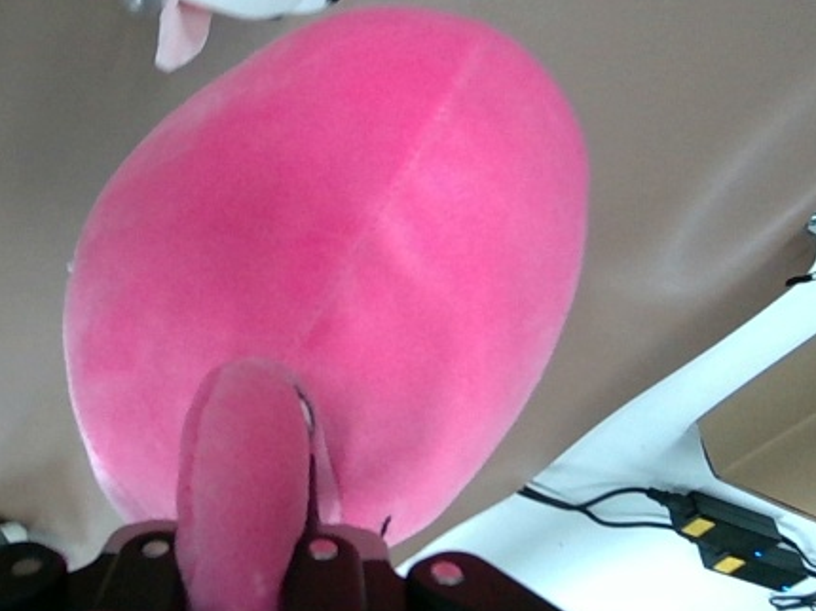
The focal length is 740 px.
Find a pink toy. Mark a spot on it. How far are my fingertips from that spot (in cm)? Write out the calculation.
Where the fingertips would meet: pixel (259, 527), depth ≈ 16.4 cm
Pink toy: pixel (348, 230), depth ≈ 16.8 cm
Forward = object depth − fingertip depth = 16.8 − 16.4 = 0.4 cm
Right of the fingertips ≈ 2.0 cm
Down from the fingertips ≈ -6.6 cm
Straight-line distance = √(forward² + right² + down²) = √(0.4² + 2.0² + (-6.6)²) = 6.9 cm
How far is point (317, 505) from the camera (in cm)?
12.3
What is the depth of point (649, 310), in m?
0.630
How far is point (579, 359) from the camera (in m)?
0.680
